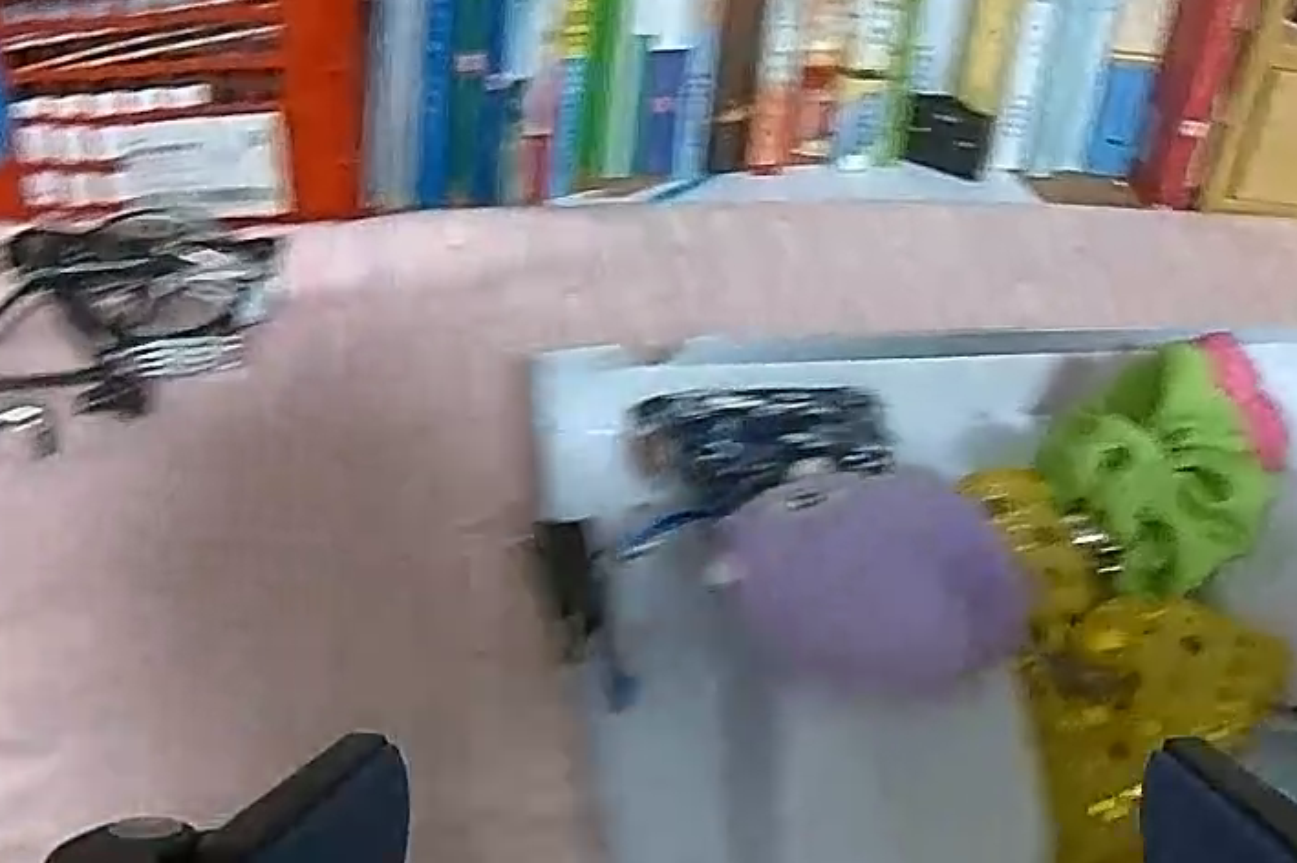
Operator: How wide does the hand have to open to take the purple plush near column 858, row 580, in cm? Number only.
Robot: 7.0
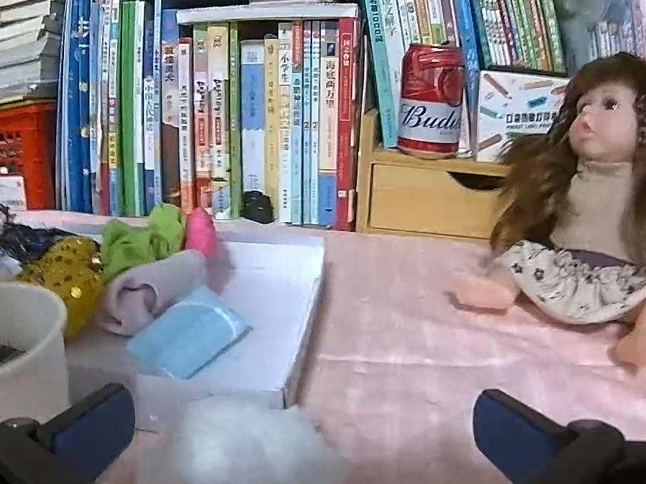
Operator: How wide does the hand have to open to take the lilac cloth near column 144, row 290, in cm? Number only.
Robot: 3.1
